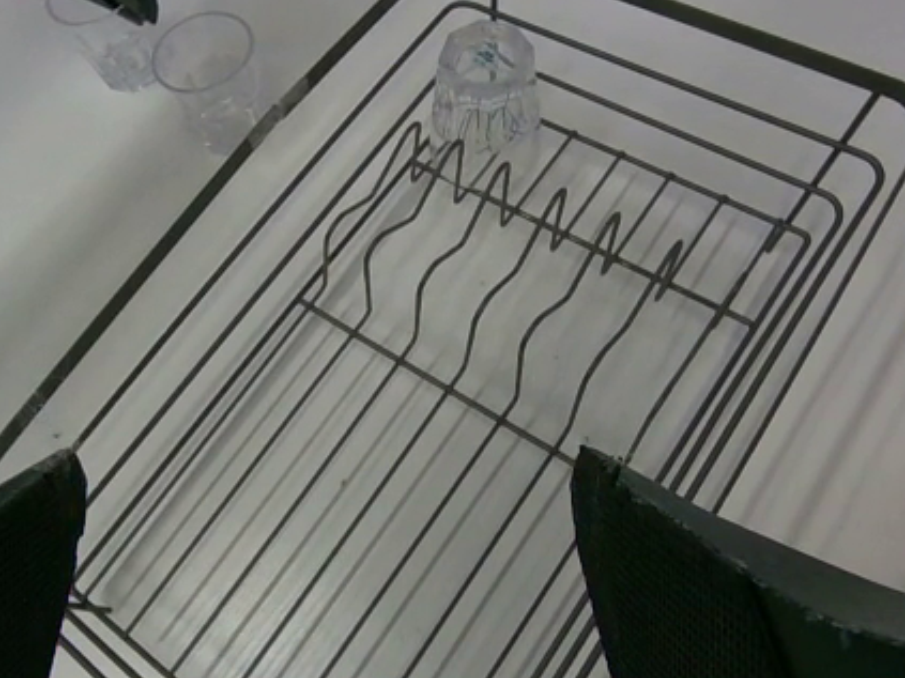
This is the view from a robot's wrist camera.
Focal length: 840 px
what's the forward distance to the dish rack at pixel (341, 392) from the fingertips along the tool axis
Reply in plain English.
7.8 inches in the pointing direction.

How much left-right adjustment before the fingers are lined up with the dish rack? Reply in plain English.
From here, 0.3 inches right.

